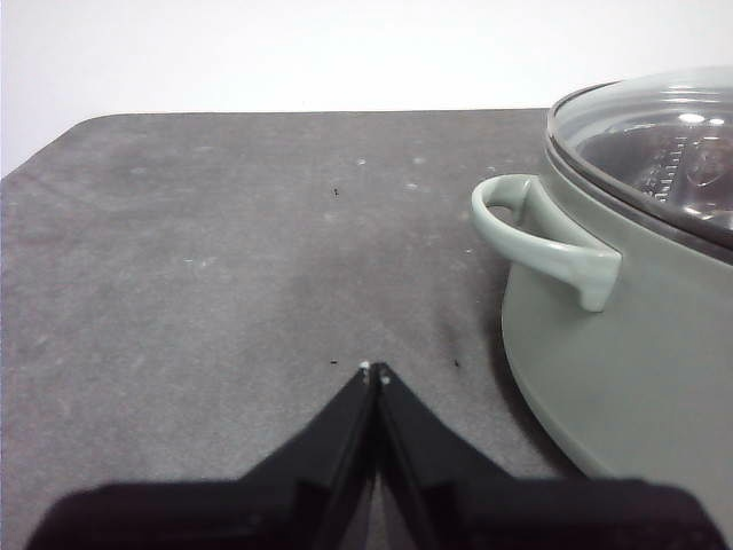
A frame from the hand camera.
### From this vantage point, how far off is the point at (617, 477)?
(a) 131.9 cm
(b) 20.7 cm
(c) 38.4 cm
(d) 71.2 cm
b

### please estimate depth for the point at (12, 496)
(a) 23.7 cm
(b) 10.9 cm
a

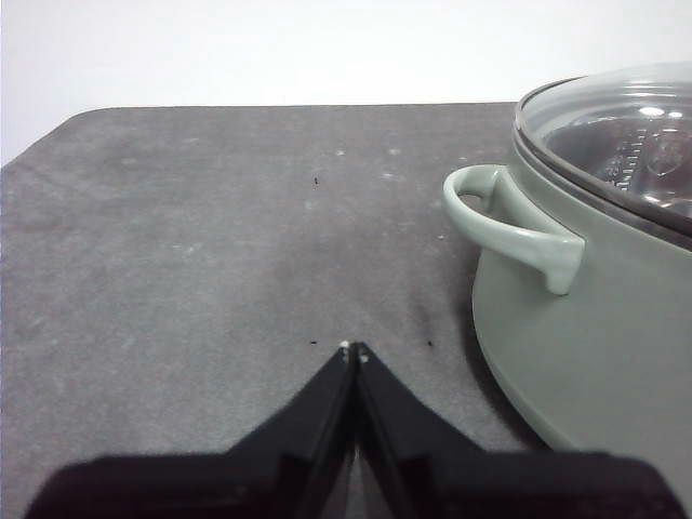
### From this vantage point, how far off is the point at (504, 403)?
(a) 6.8 cm
(b) 53.6 cm
(c) 13.5 cm
(d) 26.9 cm
d

### please estimate depth for the point at (395, 242)
(a) 20.1 cm
(b) 84.8 cm
(c) 174.2 cm
(d) 41.3 cm
d

